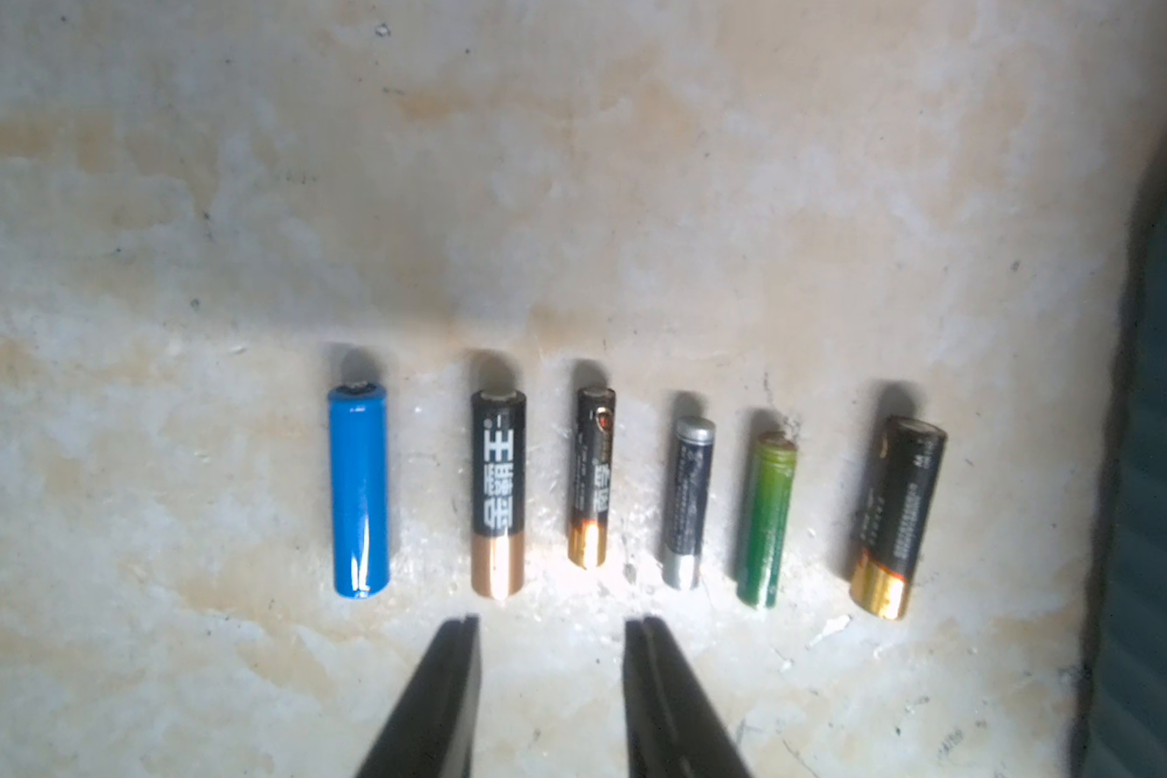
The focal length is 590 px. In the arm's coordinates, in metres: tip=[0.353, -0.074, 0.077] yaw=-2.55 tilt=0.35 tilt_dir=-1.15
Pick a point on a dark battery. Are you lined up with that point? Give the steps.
Dark battery: pixel (597, 401)
Going straight down, the gripper lands at: (554, 484)
Offset right in the image ≈ 0.010 m
Offset up in the image ≈ 0.024 m
Image right, in the arm's axes = (cos(yaw), sin(yaw)) = (cos(-2.55), sin(-2.55)) = (-0.830, -0.558)
Image up, in the arm's axes = (-sin(yaw), cos(yaw)) = (0.558, -0.830)
Move = offset right * image right + offset up * image up = 0.010 * (-0.830, -0.558) + 0.024 * (0.558, -0.830) = (0.005, -0.026) m
New position = tip + move = (0.353, -0.074) + (0.005, -0.026) = (0.358, -0.100) m
Length of the move = sqrt(0.005^2 + (-0.026)^2) = 0.026 m
Lined up (within 0.02 m)? 0.026 >= 0.02, so no
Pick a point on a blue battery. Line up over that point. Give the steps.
Blue battery: pixel (357, 401)
Going straight down, the gripper lands at: (554, 484)
Offset right in the image ≈ -0.047 m
Offset up in the image ≈ 0.025 m
Image right, in the arm's axes = (cos(yaw), sin(yaw)) = (cos(-2.55), sin(-2.55)) = (-0.830, -0.558)
Image up, in the arm's axes = (-sin(yaw), cos(yaw)) = (0.558, -0.830)
Move = offset right * image right + offset up * image up = -0.047 * (-0.830, -0.558) + 0.025 * (0.558, -0.830) = (0.053, 0.005) m
New position = tip + move = (0.353, -0.074) + (0.053, 0.005) = (0.406, -0.069) m
Length of the move = sqrt(0.053^2 + 0.005^2) = 0.053 m
Lined up to begin with (within 0.02 m)? 0.053 >= 0.02, so no
